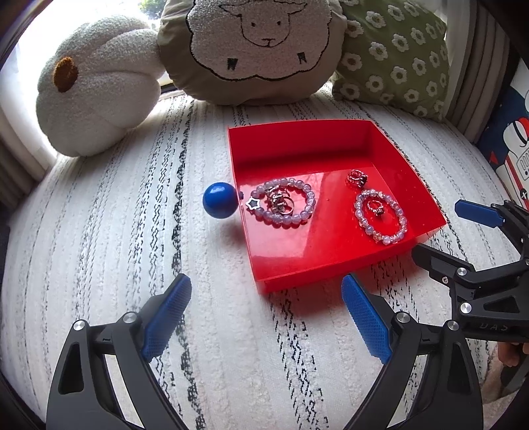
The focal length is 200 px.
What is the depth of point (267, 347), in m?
0.147
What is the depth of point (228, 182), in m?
0.243
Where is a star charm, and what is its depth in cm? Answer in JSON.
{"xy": [253, 204], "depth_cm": 21.8}
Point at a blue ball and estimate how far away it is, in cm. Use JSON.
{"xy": [220, 200], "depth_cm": 17.5}
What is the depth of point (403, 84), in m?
0.305
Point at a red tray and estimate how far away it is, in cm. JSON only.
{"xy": [298, 146], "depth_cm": 24.8}
